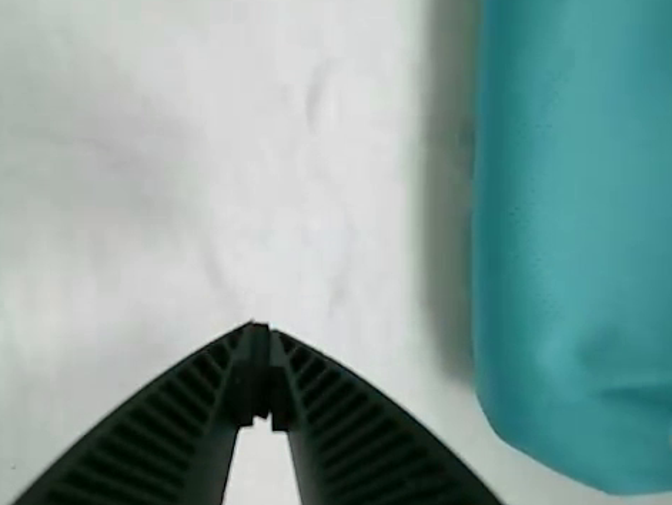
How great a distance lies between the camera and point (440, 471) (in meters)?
0.091

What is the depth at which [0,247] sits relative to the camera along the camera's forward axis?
5.97 inches

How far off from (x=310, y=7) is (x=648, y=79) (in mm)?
75

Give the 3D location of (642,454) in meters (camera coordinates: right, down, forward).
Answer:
(0.075, 0.050, 0.164)

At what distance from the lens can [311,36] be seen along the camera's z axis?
13.9 cm

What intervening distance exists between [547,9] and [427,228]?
2.08 inches

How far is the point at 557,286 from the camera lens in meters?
0.155

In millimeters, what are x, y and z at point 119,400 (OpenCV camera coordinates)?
(-57, 39, 166)

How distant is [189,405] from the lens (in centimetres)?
10.4

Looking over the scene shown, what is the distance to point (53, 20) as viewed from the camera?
13.6 centimetres

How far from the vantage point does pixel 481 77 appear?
142mm

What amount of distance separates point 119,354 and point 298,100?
0.078 m

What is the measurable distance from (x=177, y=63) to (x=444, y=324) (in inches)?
3.48

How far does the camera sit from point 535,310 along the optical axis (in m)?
0.154

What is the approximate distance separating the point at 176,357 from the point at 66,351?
0.028 m

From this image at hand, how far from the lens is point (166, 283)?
0.156 meters

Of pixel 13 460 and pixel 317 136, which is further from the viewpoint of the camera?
pixel 13 460

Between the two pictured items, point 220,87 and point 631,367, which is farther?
point 631,367

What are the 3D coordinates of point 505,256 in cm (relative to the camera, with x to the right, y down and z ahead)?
(3.9, 0.1, 15.0)

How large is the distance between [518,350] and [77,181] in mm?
111
